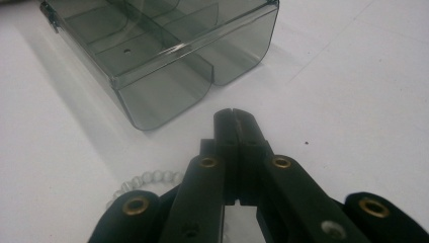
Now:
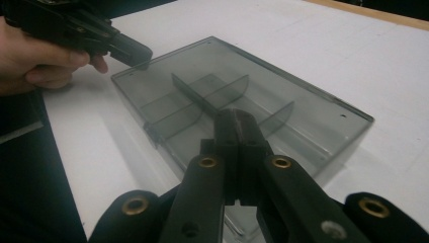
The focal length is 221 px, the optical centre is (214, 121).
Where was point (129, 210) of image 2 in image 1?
on the gripper
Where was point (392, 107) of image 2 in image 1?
[293, 27]
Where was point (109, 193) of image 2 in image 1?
out of view
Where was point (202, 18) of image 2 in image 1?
out of view
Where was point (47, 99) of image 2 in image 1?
out of view
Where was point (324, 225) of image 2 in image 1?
on the gripper
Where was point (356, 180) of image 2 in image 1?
[242, 91]
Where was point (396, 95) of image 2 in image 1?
[299, 17]
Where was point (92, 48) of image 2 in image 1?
out of view
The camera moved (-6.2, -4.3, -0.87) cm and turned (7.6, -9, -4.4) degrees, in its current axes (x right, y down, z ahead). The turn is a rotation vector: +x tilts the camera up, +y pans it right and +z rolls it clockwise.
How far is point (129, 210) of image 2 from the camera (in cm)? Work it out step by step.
Same point in image 1: it moves with the camera, so can't triangulate
Depth: about 5.6 cm
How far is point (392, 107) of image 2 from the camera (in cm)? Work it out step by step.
Same point in image 1: (293, 27)
Lens distortion: small
With the camera's turn undone = (293, 27) rotated by (-7.6, 9, 4.4) degrees = (336, 62)
Shift in x = 336 - 392 = -56 px
Pixels from centre = 336 - 214 = 122 px
Depth = (focal length * move right - pixels from centre * move ahead) / shift = (221 * (-6.2) - 122 * (-0.87)) / (-56) = (-1370.2 - (-106.14)) / (-56) = -1264.06 / (-56) = 22.6 cm
